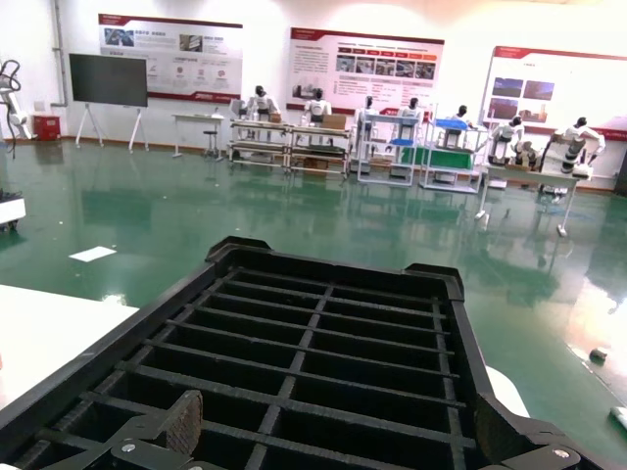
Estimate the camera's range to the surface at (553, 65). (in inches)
221.4 inches
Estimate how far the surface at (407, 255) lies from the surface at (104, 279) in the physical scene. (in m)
2.173 meters
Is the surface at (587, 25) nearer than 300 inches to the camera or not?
yes
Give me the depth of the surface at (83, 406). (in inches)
11.4 inches
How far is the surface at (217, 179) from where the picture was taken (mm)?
5208 millimeters
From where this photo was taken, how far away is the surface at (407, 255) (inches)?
122.3 inches
